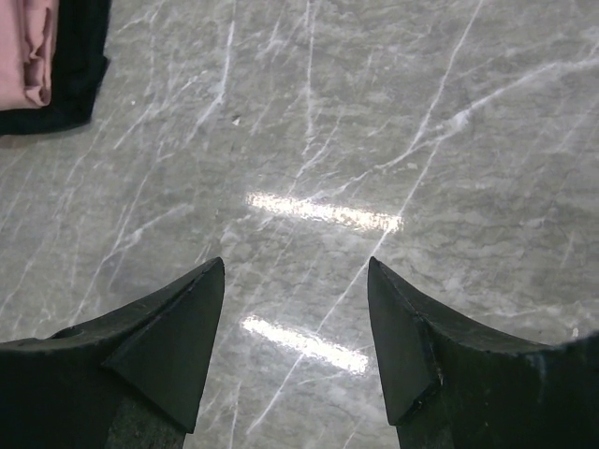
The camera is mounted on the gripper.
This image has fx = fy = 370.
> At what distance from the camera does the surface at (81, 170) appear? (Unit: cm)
51.4
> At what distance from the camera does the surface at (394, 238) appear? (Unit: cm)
32.3
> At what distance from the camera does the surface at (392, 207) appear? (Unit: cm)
32.7
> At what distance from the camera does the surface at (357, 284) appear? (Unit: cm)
33.0
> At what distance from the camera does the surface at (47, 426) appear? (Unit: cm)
5.4
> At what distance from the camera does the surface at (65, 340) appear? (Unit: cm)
6.9
